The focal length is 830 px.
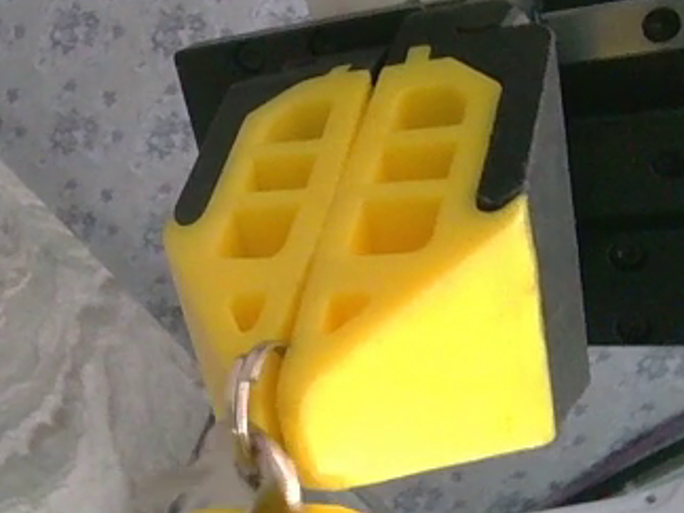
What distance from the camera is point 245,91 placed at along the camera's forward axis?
5.43 inches

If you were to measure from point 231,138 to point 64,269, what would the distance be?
537mm

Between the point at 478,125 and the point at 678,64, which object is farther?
the point at 678,64

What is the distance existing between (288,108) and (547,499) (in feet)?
2.390

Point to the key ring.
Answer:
[243, 383]

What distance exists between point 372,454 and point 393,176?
0.128 ft

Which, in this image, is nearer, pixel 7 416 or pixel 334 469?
pixel 334 469

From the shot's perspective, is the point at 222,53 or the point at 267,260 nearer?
the point at 267,260

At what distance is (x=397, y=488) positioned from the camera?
2.617ft

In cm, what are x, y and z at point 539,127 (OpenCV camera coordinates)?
(2.5, -1.7, 11.1)

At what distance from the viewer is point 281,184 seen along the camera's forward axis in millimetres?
121

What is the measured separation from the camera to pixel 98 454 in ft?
1.786

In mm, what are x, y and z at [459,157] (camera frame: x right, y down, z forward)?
(15, -13, 109)

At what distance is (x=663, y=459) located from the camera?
2.367ft

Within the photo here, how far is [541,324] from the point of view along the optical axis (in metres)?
0.105

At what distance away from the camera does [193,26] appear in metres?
0.640

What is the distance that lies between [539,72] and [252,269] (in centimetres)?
4.8

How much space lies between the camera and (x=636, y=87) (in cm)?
14.8
